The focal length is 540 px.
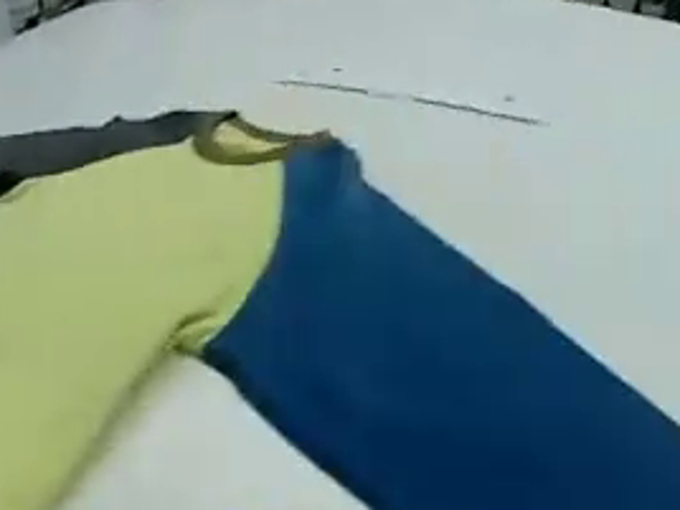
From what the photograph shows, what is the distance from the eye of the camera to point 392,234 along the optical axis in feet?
1.007

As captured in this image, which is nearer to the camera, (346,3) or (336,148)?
(336,148)

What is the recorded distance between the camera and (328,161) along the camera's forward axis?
0.381m

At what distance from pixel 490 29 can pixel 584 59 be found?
166mm

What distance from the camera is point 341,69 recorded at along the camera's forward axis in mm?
571

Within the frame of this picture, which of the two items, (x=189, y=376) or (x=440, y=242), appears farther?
(x=440, y=242)

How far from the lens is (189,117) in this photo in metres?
0.493

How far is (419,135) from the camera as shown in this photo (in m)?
0.419

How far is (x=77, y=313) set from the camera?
0.291 meters

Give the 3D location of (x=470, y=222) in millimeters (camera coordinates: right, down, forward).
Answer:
(78, -20, 316)

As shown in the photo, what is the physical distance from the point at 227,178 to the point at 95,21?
1.189m

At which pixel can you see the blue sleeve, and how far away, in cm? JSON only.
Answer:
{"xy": [501, 422], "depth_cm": 20.0}

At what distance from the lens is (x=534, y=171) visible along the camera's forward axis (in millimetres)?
358

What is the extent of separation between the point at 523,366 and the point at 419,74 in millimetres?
395

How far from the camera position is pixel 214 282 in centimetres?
29.1

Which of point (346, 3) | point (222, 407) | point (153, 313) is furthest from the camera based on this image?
point (346, 3)

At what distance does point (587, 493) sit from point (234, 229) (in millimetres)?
249

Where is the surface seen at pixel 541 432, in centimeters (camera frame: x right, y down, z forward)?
(7.8, 7.1, 19.3)
